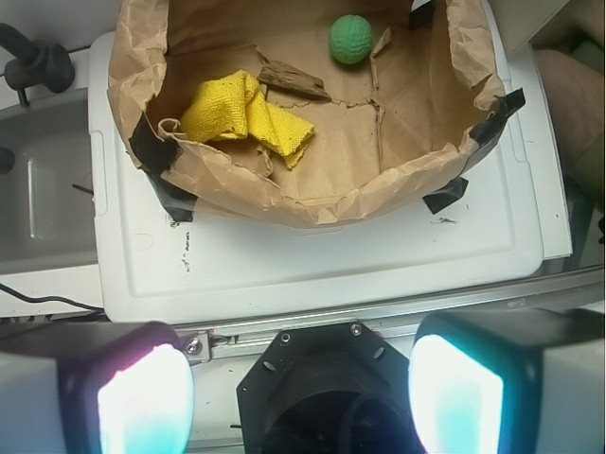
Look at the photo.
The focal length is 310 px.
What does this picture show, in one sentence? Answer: It shows a view from above of a taped brown paper bag holding a yellow cloth, a green ball and a brown wood-like piece, with parts of a gripper in the foreground.
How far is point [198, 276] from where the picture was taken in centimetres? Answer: 27.7
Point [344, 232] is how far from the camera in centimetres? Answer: 27.8
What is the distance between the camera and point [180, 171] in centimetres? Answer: 17.2
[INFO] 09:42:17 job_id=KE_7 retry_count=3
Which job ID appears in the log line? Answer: The job ID is KE_7.
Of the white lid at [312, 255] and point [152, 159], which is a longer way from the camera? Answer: white lid at [312, 255]
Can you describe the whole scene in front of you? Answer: I'm looking down at an open brown paper bag with black tape on it, resting on a white plastic surface. Inside the bag are a crumpled yellow cloth, a green textured ball and a brown piece that looks like wood. A grey sink-like basin is on the left, and my gripper, with two brightly glowing parts, is at the bottom.
